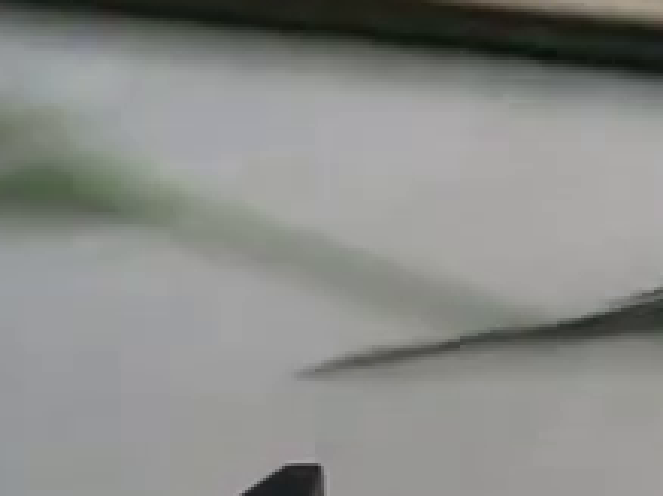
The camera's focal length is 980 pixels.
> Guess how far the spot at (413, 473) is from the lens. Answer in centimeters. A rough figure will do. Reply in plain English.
I'd say 40 cm.
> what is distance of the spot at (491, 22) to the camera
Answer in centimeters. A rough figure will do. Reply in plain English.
45 cm, roughly.
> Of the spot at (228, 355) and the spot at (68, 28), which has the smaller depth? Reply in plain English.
Closer: the spot at (228, 355)
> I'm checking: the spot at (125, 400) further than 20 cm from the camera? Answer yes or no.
yes
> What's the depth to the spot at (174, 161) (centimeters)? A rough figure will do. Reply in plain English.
Looks like 47 cm.
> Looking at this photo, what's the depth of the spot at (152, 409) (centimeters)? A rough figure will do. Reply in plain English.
43 cm or so.
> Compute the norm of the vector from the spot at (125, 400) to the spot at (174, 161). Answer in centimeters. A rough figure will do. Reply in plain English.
It's about 11 cm.
